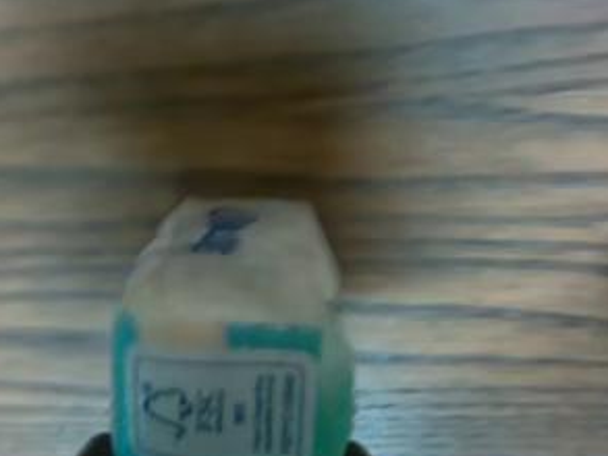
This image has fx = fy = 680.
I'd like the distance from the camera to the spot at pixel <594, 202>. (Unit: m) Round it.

0.12 m

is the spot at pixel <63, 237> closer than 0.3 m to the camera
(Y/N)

Y

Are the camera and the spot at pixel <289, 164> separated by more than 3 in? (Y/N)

Y

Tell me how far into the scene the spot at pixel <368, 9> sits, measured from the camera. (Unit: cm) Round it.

11 cm

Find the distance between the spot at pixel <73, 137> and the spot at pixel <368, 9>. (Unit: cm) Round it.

5 cm

